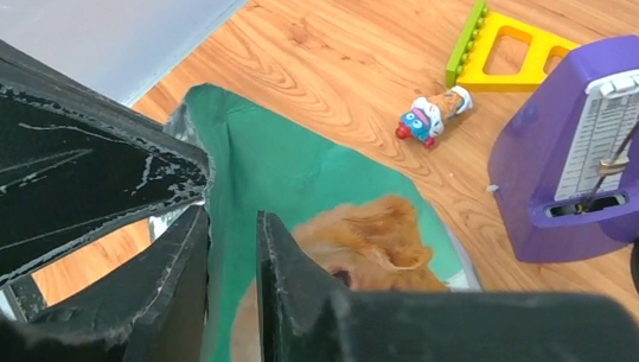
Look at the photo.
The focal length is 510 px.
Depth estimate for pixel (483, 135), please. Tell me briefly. Seen from the camera, pixel (483, 135) lies at a depth of 52.2 centimetres.
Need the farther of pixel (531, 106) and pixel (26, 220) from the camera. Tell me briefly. Comparing pixel (531, 106) with pixel (26, 220), the object at greater depth is pixel (531, 106).
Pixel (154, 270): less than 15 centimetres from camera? Yes.
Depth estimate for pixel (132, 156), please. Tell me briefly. In camera coordinates, pixel (132, 156) has a depth of 12.9 centimetres.
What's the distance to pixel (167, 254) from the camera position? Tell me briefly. Pixel (167, 254) has a depth from the camera of 10.2 centimetres.
